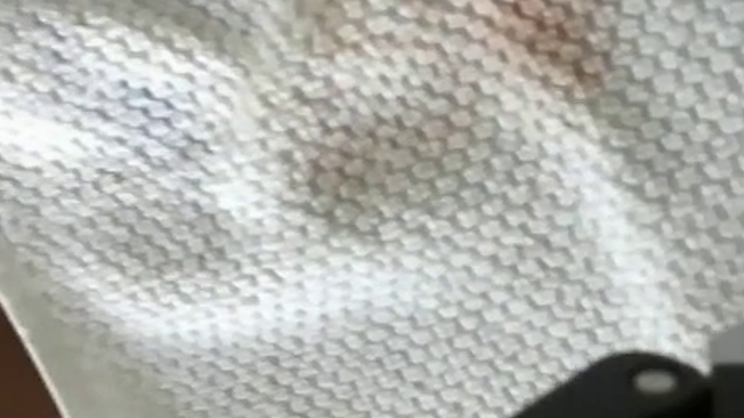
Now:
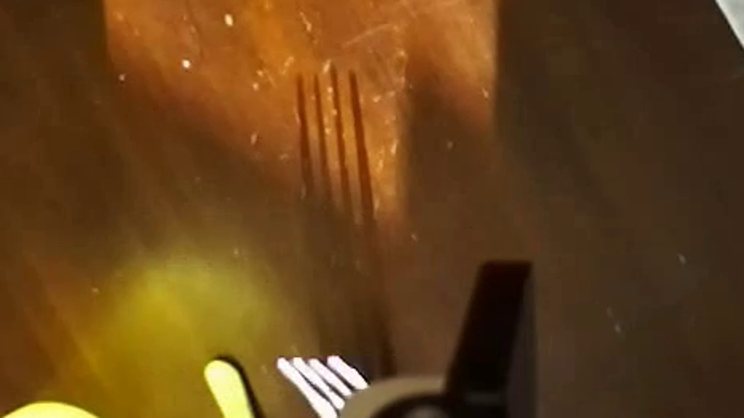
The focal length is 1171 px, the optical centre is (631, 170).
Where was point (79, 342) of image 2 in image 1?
out of view
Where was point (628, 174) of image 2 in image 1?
out of view
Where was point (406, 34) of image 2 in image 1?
out of view
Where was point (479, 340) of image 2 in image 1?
on the gripper
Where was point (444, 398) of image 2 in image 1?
on the gripper
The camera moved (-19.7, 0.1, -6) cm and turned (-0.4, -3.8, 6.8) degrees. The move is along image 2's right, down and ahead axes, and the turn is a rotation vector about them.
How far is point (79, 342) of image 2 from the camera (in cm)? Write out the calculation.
In image 1: out of view, so can't triangulate
Estimated depth ≈ 41.2 cm
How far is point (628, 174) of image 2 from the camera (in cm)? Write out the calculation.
In image 1: out of view, so can't triangulate
Estimated depth ≈ 33.6 cm
